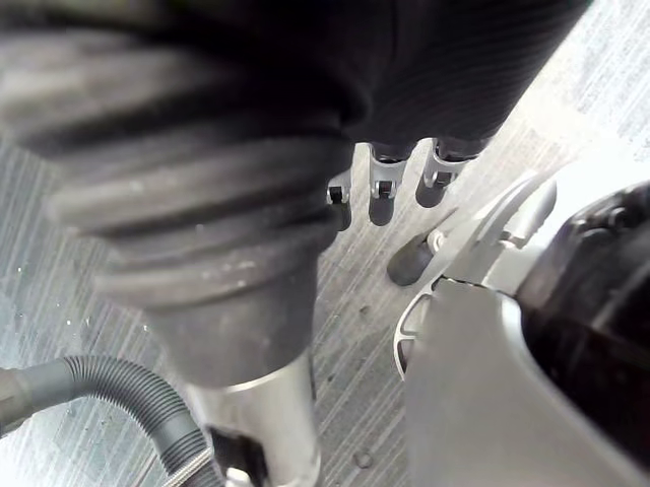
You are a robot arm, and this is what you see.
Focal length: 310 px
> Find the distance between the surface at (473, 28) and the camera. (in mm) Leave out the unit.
60
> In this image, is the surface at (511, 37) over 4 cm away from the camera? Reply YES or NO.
YES
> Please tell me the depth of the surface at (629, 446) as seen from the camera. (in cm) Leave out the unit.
6.0
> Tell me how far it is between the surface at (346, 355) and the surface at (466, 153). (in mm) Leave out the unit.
492
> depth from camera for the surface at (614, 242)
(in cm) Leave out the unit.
9.1
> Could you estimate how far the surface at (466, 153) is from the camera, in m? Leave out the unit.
0.161
